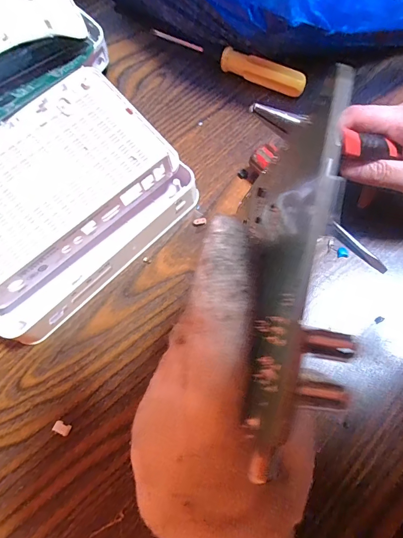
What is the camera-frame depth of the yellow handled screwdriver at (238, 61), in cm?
31.7
